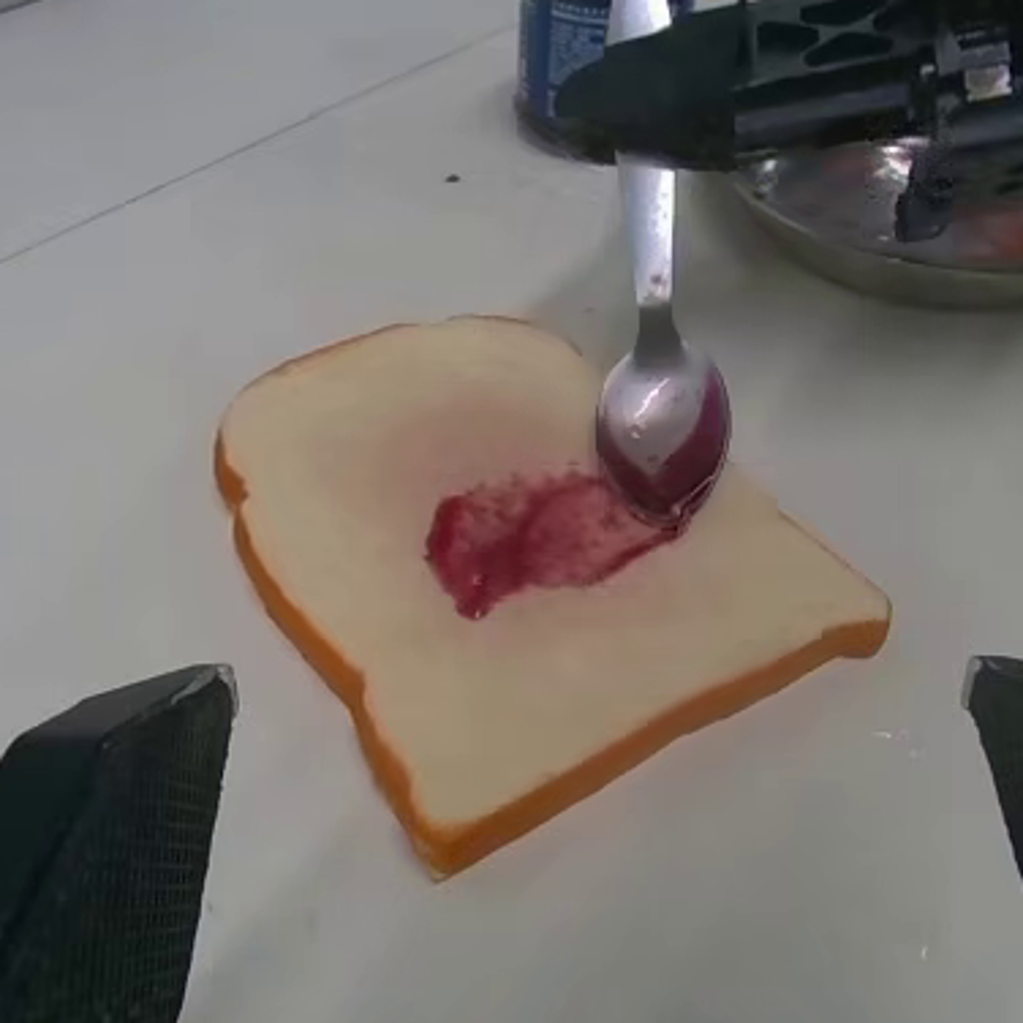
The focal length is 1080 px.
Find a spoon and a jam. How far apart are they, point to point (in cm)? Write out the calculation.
Spoon: pixel (665, 398), depth ≈ 22.2 cm
Jam: pixel (501, 540), depth ≈ 22.5 cm
Difference across the image ≈ 4.5 cm
Depth difference = 22.5 − 22.2 = 0.3 cm
Distance = √(difference across the image² + depth difference²) = √(4.5² + 0.3²) = 4.5 cm
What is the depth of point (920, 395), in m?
0.279
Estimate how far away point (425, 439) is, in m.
0.246
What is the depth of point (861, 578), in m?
0.222
